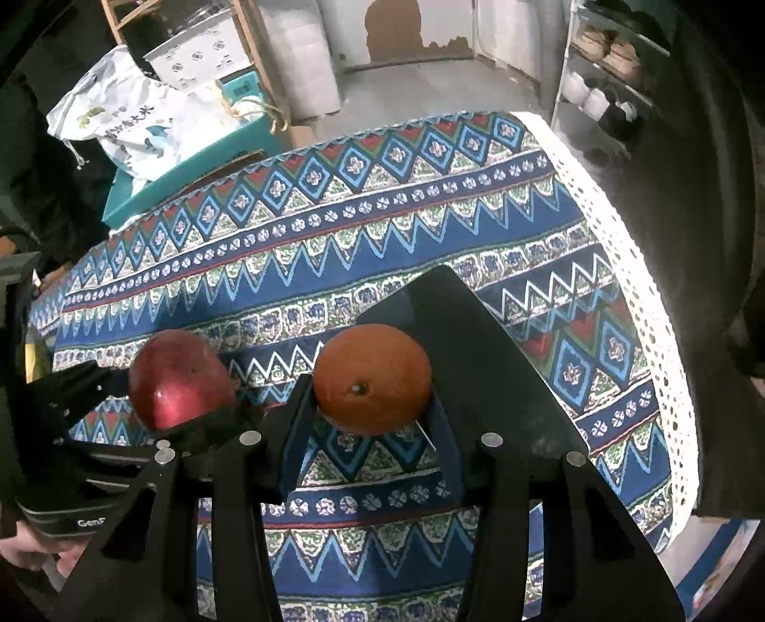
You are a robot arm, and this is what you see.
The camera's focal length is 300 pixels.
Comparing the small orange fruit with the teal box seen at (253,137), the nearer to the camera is the small orange fruit.
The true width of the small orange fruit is 0.042 m.
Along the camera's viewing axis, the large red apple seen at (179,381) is 0.138 m out.
